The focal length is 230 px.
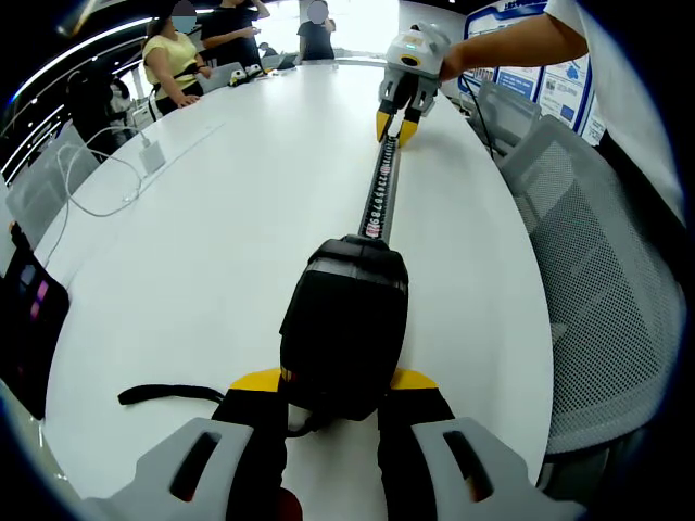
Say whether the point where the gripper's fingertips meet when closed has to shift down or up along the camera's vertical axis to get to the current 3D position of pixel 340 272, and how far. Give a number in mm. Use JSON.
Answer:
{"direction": "up", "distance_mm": 55}

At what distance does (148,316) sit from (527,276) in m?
0.381

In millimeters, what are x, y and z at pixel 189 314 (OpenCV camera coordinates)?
(-125, 42, 158)

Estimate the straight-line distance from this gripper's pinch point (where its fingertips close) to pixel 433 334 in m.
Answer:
0.078

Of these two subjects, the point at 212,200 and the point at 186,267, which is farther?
the point at 212,200

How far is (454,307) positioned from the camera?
0.168m

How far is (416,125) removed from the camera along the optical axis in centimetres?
27.6

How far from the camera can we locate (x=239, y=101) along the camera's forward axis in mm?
568

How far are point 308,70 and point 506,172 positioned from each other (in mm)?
1396

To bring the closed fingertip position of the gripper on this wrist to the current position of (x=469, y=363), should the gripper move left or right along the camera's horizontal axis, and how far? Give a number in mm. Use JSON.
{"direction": "right", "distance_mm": 94}

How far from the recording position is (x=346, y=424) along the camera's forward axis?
118 mm

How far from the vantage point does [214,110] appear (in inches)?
21.15

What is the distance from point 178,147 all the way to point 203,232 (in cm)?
34.9

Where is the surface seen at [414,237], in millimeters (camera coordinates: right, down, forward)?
(71, -25, 209)

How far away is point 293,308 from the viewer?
0.075 meters

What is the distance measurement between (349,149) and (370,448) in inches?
13.74

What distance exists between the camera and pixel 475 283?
181mm

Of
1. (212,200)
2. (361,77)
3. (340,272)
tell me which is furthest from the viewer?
(361,77)

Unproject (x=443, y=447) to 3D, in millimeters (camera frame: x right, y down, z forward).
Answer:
(31, 54, 46)

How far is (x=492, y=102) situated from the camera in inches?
38.10

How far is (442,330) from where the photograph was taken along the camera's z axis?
157 mm

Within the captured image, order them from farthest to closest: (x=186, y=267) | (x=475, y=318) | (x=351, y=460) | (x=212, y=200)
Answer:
(x=212, y=200)
(x=186, y=267)
(x=475, y=318)
(x=351, y=460)

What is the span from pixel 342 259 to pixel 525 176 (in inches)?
15.68

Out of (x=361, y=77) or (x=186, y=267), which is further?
(x=361, y=77)

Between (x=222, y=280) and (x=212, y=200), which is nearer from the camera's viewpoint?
(x=222, y=280)

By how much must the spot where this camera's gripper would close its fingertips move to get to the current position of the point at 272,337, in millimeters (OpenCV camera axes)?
(-52, -6, 37)

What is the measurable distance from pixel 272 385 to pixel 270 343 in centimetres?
6.5
